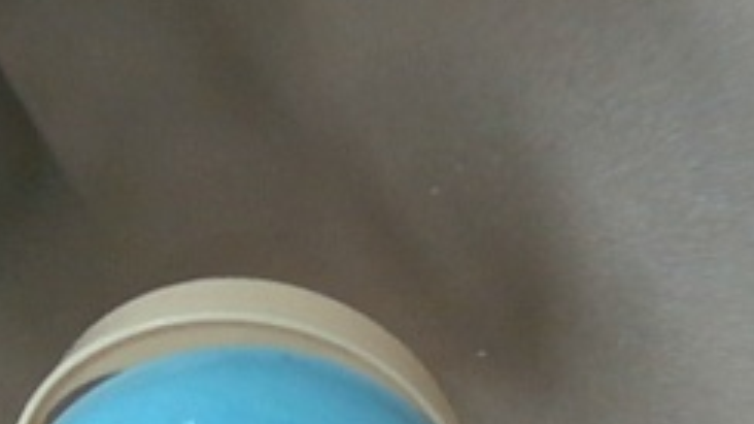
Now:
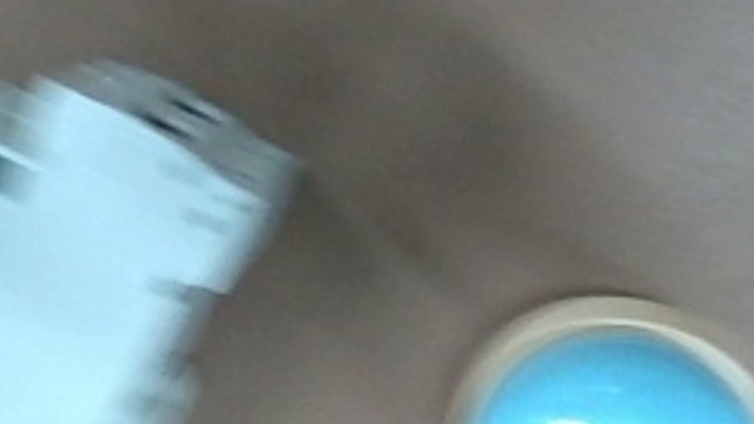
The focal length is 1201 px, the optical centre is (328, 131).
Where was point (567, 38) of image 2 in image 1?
out of view
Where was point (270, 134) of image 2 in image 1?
out of view
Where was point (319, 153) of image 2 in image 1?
[12, 28]
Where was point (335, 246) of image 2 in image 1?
[10, 153]
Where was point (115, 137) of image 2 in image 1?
out of view
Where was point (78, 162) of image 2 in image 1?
out of view
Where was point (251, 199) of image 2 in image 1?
out of view
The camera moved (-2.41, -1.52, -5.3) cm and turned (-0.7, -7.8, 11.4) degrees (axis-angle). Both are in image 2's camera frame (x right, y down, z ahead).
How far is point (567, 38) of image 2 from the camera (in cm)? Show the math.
Same point in image 1: out of view, so can't triangulate
Estimated depth ~ 23.1 cm
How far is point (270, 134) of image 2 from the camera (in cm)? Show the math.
Same point in image 1: out of view, so can't triangulate
Estimated depth ~ 24.5 cm
